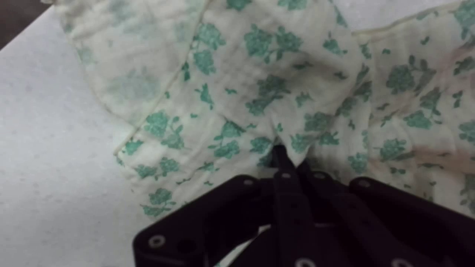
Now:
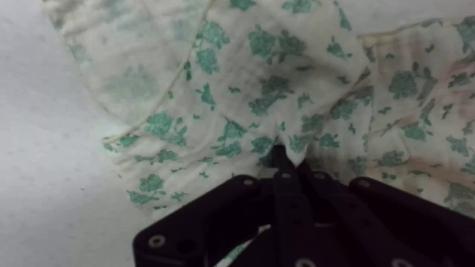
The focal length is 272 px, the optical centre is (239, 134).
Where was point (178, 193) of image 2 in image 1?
hidden
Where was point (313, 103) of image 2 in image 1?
moved
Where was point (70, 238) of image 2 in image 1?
hidden
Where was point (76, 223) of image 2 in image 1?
hidden
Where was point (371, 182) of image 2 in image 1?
on the gripper
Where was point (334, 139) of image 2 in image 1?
moved
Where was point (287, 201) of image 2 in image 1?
on the gripper
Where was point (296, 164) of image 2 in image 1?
on the gripper
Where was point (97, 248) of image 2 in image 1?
hidden
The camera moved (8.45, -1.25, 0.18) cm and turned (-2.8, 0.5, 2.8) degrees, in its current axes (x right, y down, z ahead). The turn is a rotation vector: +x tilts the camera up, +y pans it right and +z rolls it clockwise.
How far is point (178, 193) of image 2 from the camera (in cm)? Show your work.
Match in image 1: hidden, so can't triangulate
Depth: about 17.4 cm
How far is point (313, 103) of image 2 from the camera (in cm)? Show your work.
Match in image 1: it moved, so can't triangulate
Depth: about 13.9 cm
